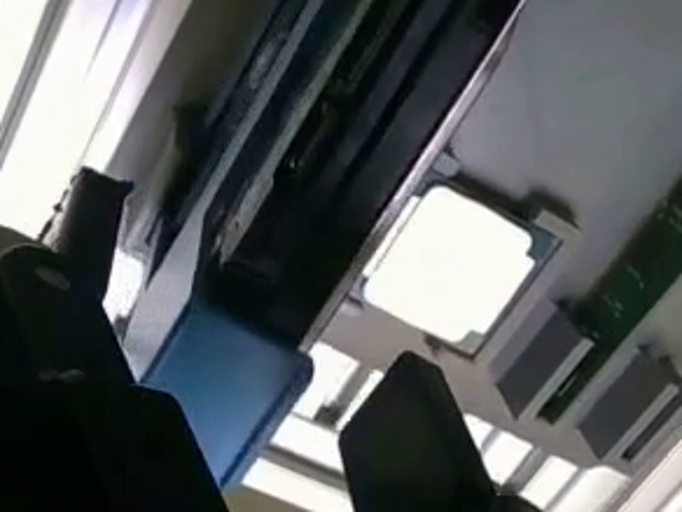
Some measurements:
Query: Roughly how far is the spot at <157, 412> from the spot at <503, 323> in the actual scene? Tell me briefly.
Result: The distance separating the spot at <157, 412> and the spot at <503, 323> is roughly 22.2 cm.
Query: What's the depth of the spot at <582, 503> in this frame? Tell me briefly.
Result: The camera is separated from the spot at <582, 503> by 36.0 cm.
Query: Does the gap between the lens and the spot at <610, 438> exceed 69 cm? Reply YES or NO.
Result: NO
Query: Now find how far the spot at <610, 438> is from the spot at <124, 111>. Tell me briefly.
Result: The real-world distance between the spot at <124, 111> and the spot at <610, 438> is approximately 18.8 cm.
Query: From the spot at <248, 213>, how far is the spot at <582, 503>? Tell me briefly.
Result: The real-world distance between the spot at <248, 213> and the spot at <582, 503> is approximately 27.2 cm.
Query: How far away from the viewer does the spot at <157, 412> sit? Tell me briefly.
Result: The spot at <157, 412> has a depth from the camera of 9.3 cm.
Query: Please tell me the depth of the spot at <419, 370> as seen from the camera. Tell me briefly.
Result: From the lens, the spot at <419, 370> is about 15.0 cm away.
